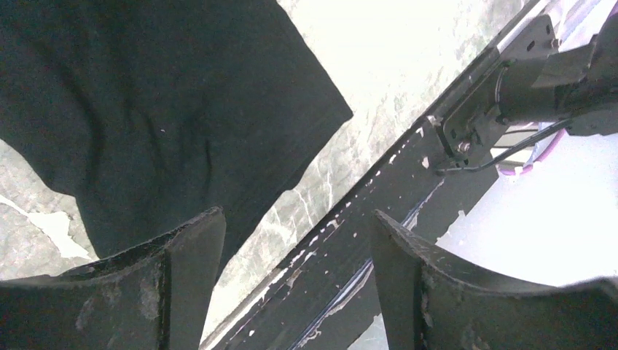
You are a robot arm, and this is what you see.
Distance of the surface at (407, 202) from the lens, in centimeters?
30.6 centimeters

Depth to the surface at (111, 196), please. Answer in centimeters.
18.8 centimeters

From where this photo was taken, how far away is the surface at (463, 156), in centimeters?
31.8 centimeters

